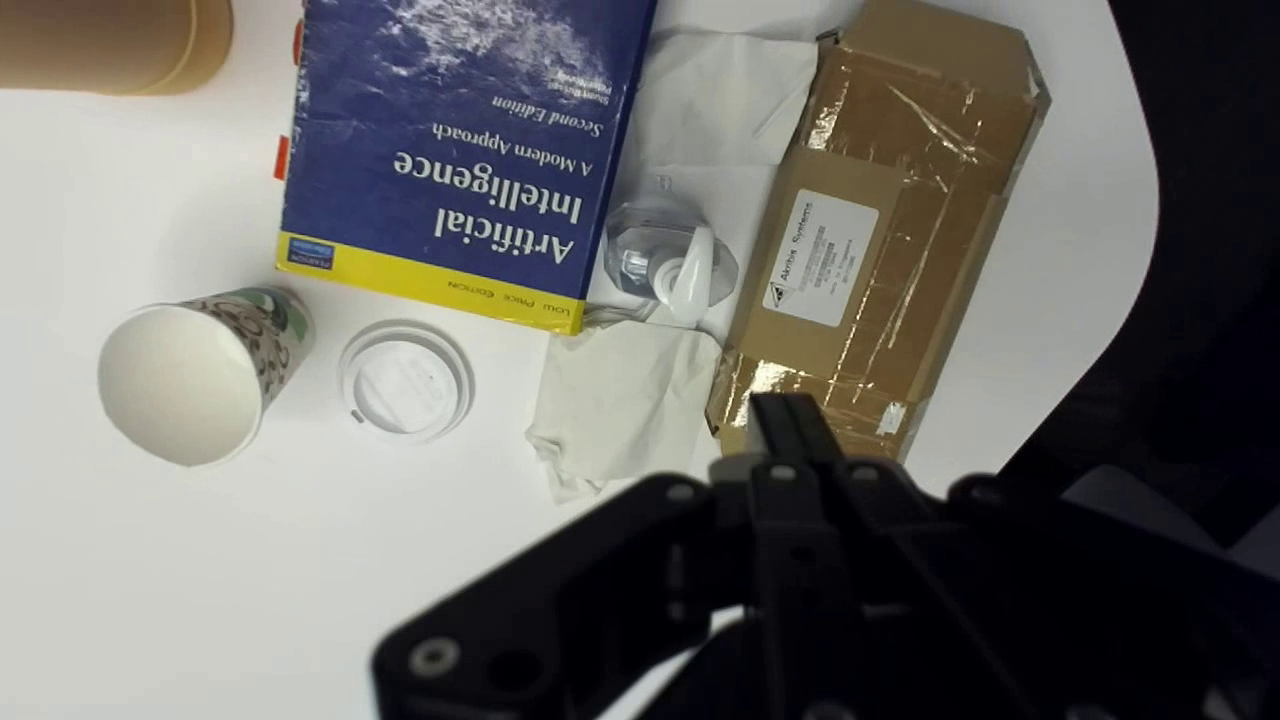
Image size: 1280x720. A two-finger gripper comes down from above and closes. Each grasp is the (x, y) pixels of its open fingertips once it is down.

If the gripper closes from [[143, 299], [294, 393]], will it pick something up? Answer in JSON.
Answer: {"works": true}

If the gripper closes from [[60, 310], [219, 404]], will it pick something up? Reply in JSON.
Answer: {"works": false, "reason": "finger_hits_object"}

